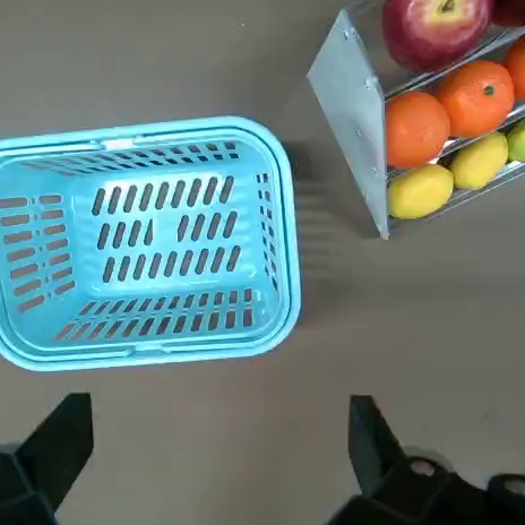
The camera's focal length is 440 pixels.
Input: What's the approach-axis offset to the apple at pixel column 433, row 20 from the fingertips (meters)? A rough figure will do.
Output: 0.19
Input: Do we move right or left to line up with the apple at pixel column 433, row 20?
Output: right
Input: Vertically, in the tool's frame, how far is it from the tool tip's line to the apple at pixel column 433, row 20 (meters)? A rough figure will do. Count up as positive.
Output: 0.20
